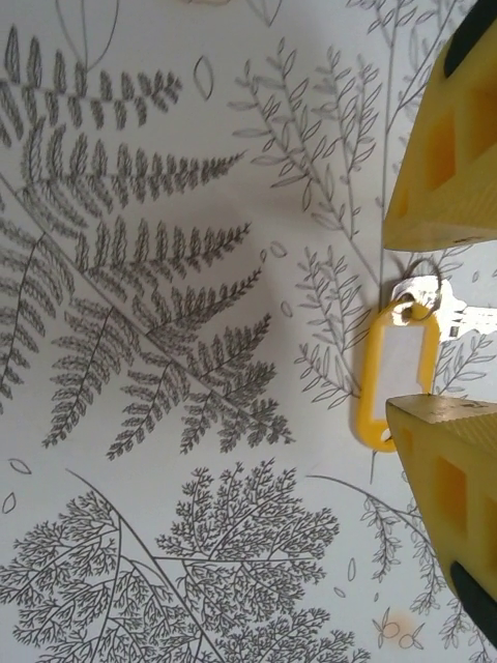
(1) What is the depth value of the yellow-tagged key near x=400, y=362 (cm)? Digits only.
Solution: 12.5
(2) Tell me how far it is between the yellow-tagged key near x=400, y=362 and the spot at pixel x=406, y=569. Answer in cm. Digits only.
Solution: 7.8
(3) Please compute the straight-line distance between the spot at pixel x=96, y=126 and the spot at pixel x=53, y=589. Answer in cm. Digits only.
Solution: 13.6
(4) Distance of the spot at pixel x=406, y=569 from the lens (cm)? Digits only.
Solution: 14.3
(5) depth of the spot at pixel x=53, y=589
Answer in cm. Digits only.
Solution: 12.5
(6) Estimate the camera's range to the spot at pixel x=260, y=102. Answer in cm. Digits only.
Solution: 10.4
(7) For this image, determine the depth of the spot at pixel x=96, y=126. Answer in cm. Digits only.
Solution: 9.9
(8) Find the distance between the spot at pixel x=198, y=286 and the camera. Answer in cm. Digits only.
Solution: 11.1
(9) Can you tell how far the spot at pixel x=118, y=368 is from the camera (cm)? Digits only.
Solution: 11.3
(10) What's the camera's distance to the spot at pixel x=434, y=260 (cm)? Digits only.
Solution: 11.9
